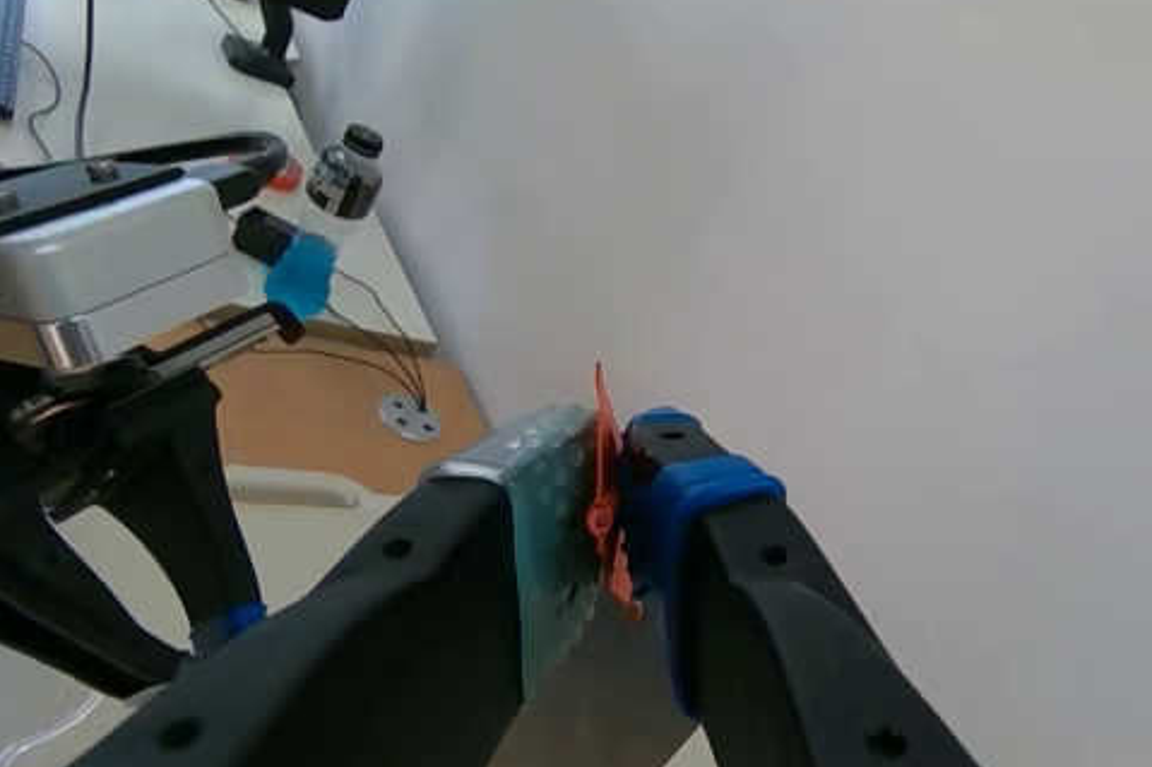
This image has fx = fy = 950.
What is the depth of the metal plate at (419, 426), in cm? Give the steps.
Actual span ≈ 7.2 cm
Opposite edges: (380, 401), (437, 438)
Apparent span = sqrt((437 - 380)^2 + (438 - 401)^2) = 68 px
Depth = focal length * actual span / apparent span = 950 * 7.2 / 68 = 100.6 cm
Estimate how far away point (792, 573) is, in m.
0.09
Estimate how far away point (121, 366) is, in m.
0.23
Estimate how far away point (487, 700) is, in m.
0.10
